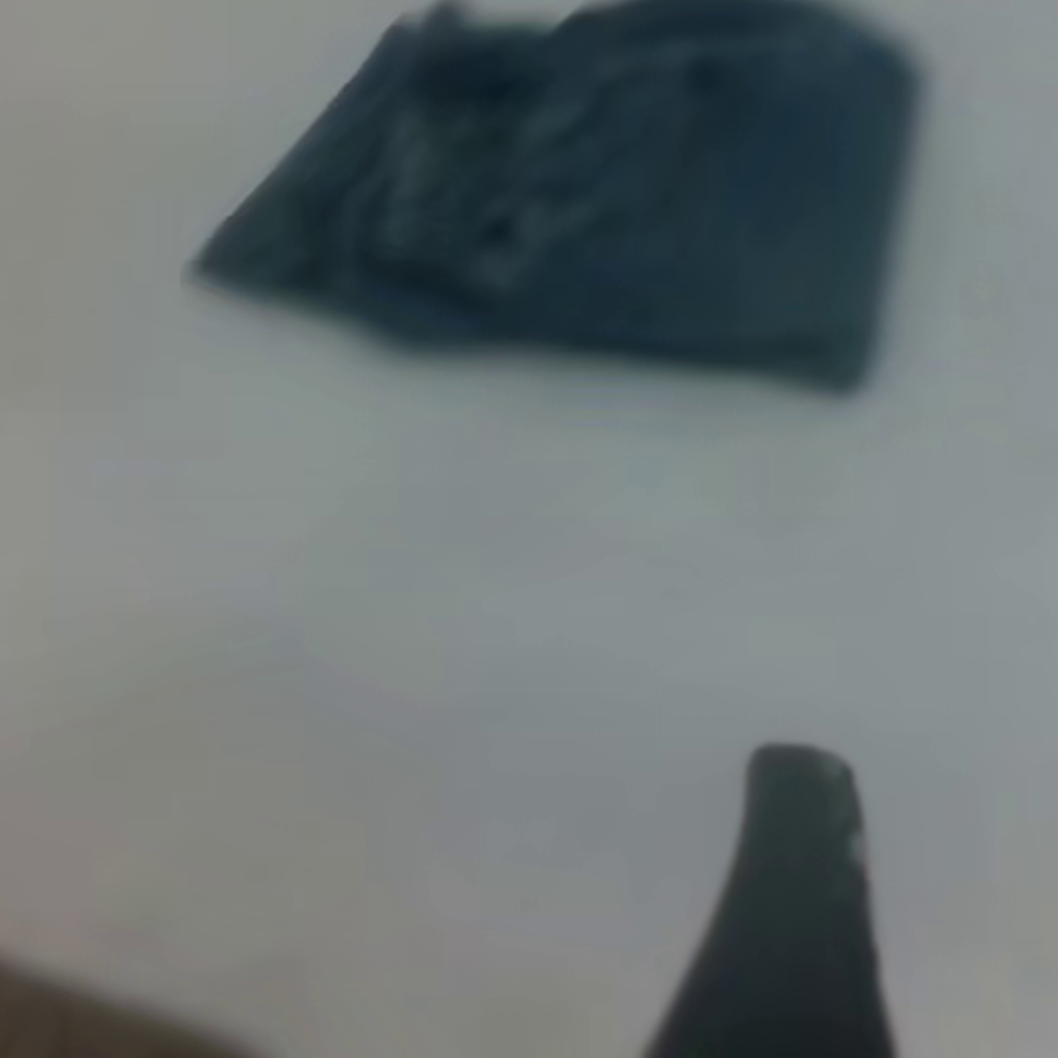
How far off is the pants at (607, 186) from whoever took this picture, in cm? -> I'd estimate 68.2 centimeters.
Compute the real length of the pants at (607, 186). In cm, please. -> Maybe 26.4 centimeters.
